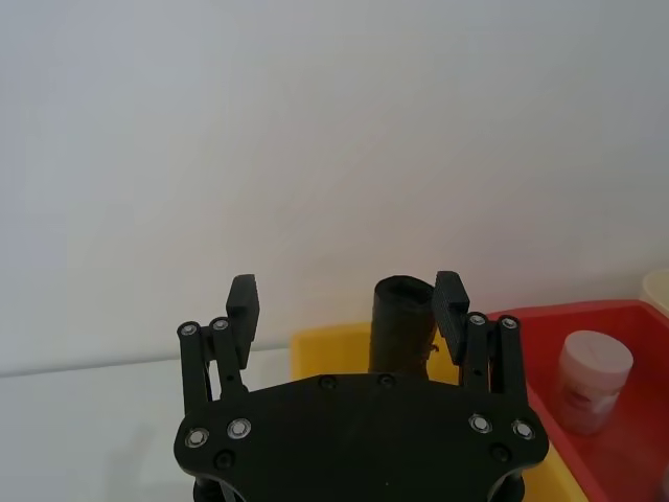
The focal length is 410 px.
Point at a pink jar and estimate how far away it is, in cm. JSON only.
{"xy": [596, 363], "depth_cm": 33.9}
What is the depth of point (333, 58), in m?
0.335
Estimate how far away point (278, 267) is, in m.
0.426
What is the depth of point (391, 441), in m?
0.101
